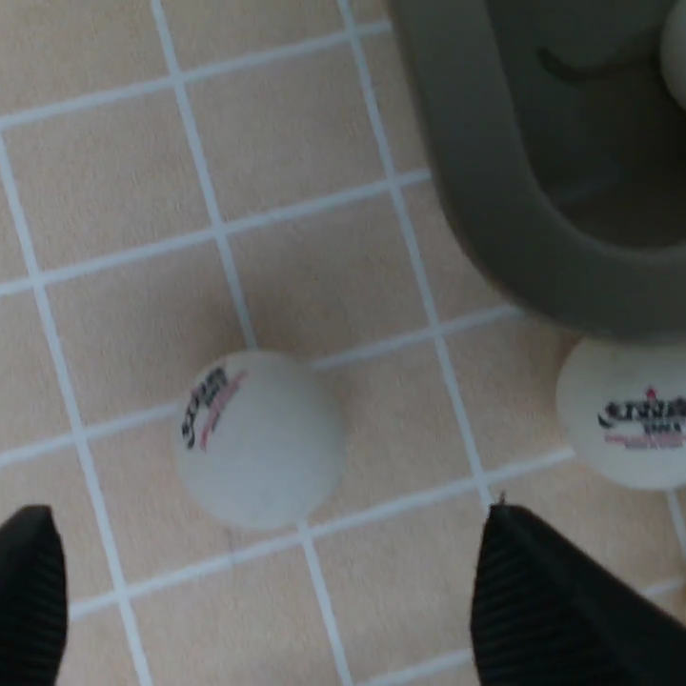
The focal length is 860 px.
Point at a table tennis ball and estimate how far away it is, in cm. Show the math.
Pixel: (261, 453)
Opposite edges: (260, 352), (260, 529)
Size in pixels = 529 - 352 = 177 px
True size ~ 3.9 cm
Distance = focal length * true size / size in pixels = 860 * 3.9 / 177 = 18.9 cm
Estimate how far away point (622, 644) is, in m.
0.081
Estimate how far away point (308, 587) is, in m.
0.218
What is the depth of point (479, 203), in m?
0.136
